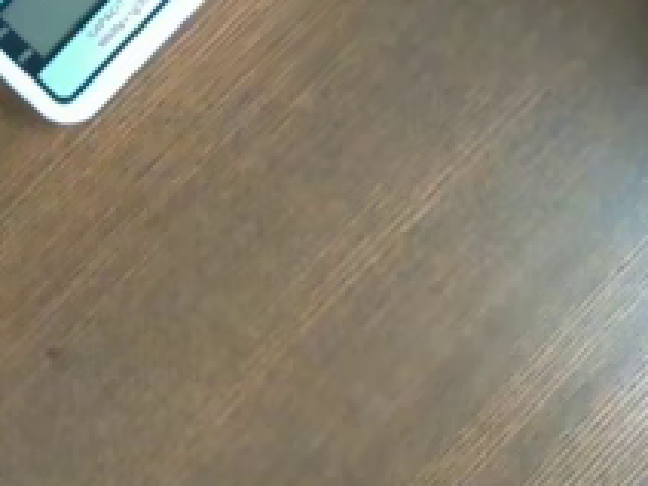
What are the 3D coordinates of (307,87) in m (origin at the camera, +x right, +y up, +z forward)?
(-0.007, 0.054, 0.348)

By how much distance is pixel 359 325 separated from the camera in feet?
1.146

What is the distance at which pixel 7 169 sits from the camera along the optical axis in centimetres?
33.2

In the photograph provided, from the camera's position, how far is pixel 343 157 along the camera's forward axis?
1.147 ft

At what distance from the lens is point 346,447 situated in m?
0.348

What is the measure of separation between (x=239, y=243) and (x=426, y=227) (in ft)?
0.214

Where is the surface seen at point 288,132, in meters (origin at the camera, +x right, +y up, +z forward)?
(-0.013, 0.038, 0.347)

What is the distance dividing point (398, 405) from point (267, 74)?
12.3 cm

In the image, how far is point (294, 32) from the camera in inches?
13.70

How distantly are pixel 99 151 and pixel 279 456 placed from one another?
12.3cm

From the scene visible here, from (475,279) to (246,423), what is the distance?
0.094 meters

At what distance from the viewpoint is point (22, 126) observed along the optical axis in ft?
1.092

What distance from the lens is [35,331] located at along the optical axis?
0.332 meters

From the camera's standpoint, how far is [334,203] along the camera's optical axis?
349 mm

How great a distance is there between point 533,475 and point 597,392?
0.037 meters

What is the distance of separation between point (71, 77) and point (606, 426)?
0.723ft

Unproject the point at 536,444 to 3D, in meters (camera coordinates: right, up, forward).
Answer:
(0.073, -0.071, 0.358)

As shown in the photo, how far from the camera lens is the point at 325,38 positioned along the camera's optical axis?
13.76 inches
